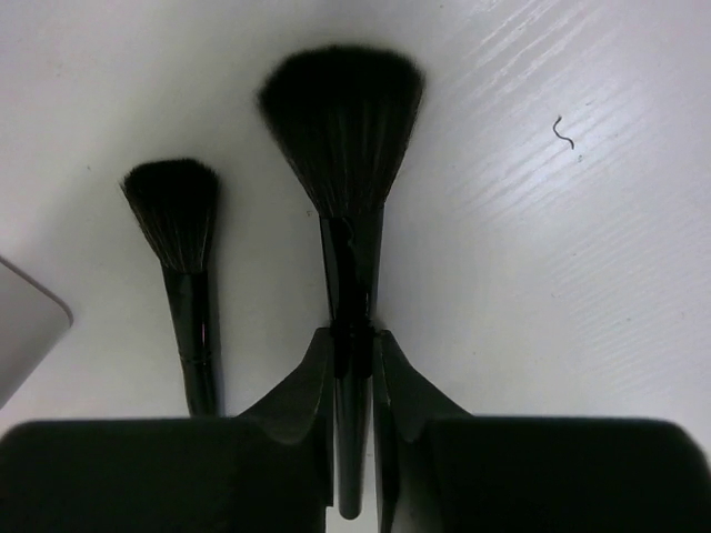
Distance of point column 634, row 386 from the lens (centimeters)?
The depth is 16.1 centimeters.

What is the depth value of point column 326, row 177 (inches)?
I'd say 4.4 inches.

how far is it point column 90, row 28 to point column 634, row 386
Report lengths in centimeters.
My estimate is 20.2 centimeters.

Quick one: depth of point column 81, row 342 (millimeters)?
Roughly 154 millimeters from the viewpoint.

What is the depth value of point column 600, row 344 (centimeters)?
15.0 centimeters or so.

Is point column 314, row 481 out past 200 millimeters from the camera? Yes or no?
no

